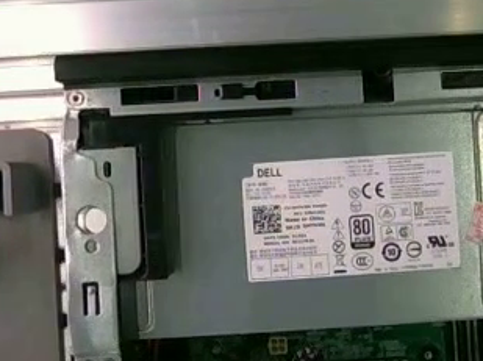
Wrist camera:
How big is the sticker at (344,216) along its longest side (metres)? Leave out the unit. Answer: 0.077
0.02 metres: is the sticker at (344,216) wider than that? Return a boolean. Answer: true
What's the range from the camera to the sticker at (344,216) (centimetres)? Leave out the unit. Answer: 22.4
